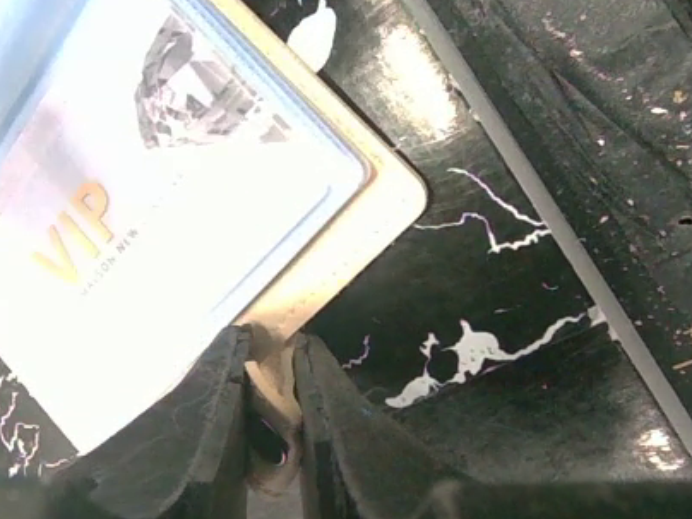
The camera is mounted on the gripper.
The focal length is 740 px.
nearest pick (the spot at pixel (504, 144), the spot at pixel (26, 208))	the spot at pixel (504, 144)
nearest pick (the spot at pixel (560, 466), the spot at pixel (206, 514))	the spot at pixel (206, 514)
the spot at pixel (317, 131) depth estimate	5 in
the spot at pixel (672, 64) observed depth	5 in
the spot at pixel (672, 155) distance from viewpoint	5 in
est. distance the spot at pixel (317, 131) to the spot at pixel (672, 155)	2 in
